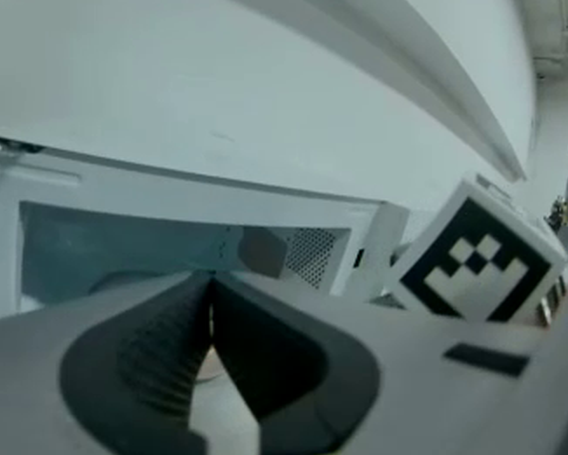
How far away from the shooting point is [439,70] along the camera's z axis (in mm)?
881

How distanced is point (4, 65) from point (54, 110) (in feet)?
0.39

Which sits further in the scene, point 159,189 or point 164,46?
point 164,46

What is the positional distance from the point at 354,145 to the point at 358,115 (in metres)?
0.09

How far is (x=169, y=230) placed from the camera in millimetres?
405

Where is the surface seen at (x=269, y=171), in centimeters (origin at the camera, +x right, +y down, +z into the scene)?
(-3.2, -12.6, 59.9)

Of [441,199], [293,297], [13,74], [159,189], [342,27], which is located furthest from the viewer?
[441,199]

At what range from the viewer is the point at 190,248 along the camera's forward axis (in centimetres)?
43.6

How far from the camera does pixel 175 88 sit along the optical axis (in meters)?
0.40

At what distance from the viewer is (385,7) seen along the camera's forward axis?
1.771ft

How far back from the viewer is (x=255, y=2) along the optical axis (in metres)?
0.41

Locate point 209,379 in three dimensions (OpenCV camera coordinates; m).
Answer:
(-0.070, 0.166, 0.274)

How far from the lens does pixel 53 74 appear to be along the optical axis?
25.9 centimetres

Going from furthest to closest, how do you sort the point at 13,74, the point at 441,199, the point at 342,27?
the point at 441,199 → the point at 342,27 → the point at 13,74

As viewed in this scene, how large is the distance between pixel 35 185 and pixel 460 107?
5.558 ft

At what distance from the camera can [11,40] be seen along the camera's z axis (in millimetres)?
192

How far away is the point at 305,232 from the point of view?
13.06 inches

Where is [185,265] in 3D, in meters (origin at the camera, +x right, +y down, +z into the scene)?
(-0.160, 0.070, 0.432)

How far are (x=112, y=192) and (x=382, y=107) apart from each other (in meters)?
0.86

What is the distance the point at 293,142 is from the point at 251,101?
15.1cm

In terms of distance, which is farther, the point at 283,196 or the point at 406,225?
the point at 406,225

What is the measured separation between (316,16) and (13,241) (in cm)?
71.5

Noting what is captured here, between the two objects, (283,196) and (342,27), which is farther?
(342,27)
